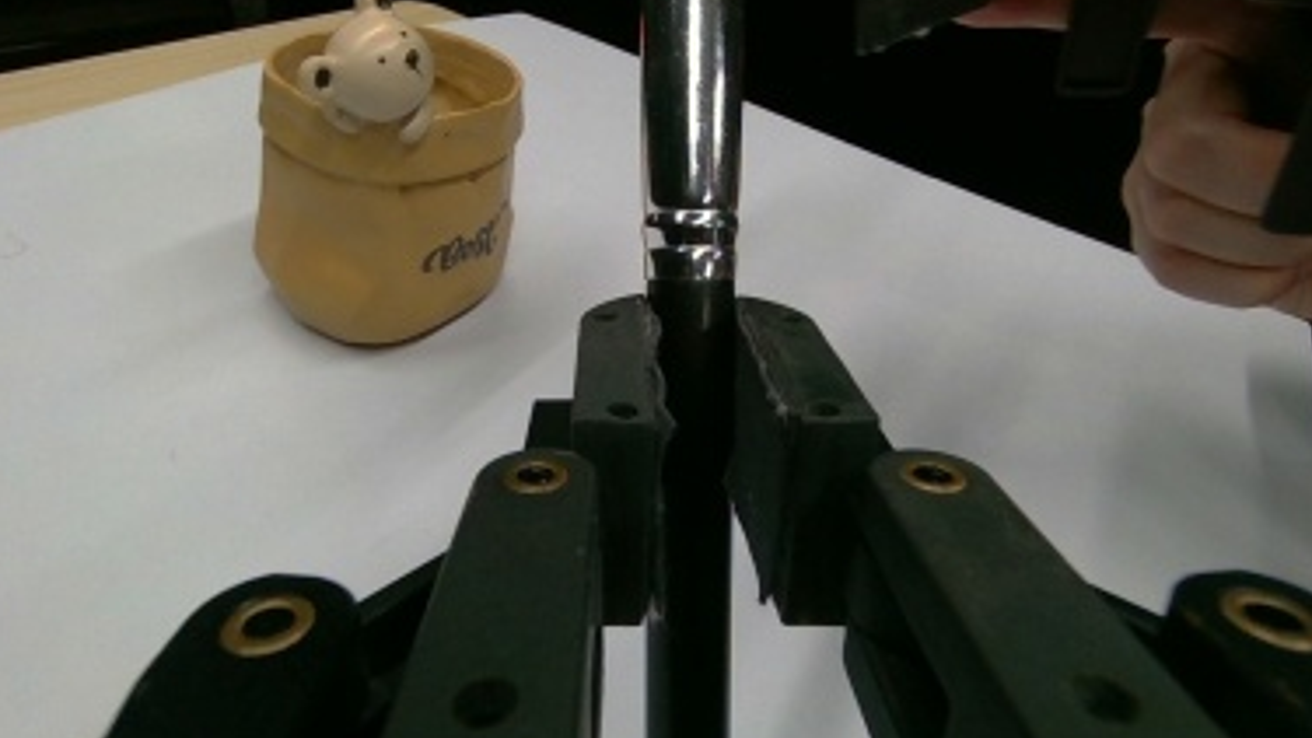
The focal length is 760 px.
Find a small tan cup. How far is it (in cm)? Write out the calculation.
Pixel: (386, 215)
Endpoints: (265, 183), (510, 190)
Size in the image = sqrt((510 - 265)^2 + (190 - 183)^2) = 245 px
Actual size: about 7.2 cm
Distance from the camera = focal length * actual size / size in the image = 760 * 7.2 / 245 = 22.3 cm
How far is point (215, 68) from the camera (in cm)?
39.7
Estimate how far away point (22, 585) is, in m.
0.17
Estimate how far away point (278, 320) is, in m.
0.25
